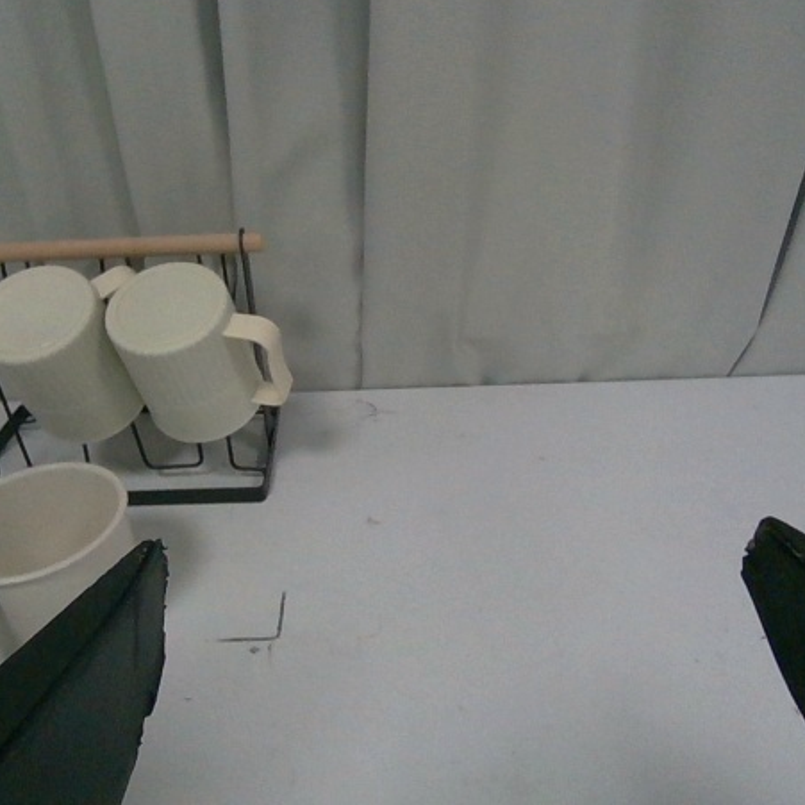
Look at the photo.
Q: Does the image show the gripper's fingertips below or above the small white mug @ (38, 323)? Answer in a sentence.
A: The gripper's fingertips appear below the small white mug @ (38, 323) in the image.
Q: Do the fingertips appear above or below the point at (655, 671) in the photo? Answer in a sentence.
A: The fingertips appear above the point at (655, 671) in the photo.
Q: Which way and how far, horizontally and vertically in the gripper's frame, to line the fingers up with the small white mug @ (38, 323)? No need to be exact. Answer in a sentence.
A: The alignment correction needed for the small white mug @ (38, 323) in the gripper frame is 20 cm to the left and 11 cm down.
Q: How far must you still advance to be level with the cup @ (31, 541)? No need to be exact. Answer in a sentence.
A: In the gripper's forward direction, the gap from the tips to the cup @ (31, 541) measures 24 cm.
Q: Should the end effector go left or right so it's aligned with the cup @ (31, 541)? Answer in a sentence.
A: Horizontally, the cup @ (31, 541) is offset from the gripper to the left.
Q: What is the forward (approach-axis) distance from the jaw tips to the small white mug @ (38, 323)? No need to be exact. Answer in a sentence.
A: The forward offset of the small white mug @ (38, 323) from the gripper's fingertips along the tool axis is 30 cm.
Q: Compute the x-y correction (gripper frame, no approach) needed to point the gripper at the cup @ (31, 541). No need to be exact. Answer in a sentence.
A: Aligning the claw with the cup @ (31, 541) in gripper coordinates takes 21 cm to the left and 22 cm down.
